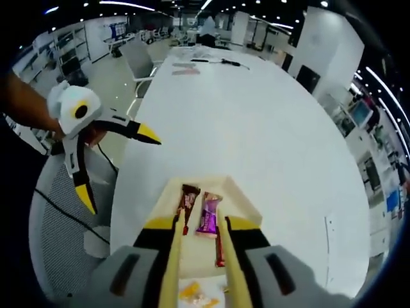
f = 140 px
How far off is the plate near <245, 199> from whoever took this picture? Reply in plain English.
It's 9.7 inches away.
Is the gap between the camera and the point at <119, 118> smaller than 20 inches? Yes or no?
Yes
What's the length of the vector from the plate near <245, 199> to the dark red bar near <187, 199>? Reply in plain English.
Just about 4.4 inches.
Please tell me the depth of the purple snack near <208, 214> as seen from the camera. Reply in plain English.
The depth is 9.2 inches.
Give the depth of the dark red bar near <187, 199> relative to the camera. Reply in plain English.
Somewhere near 9.8 inches.
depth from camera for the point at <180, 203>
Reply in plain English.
9.6 inches.
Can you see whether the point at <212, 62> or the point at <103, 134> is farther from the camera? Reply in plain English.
It's the point at <212, 62>.
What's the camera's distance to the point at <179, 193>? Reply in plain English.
The camera is 10.3 inches from the point at <179, 193>.
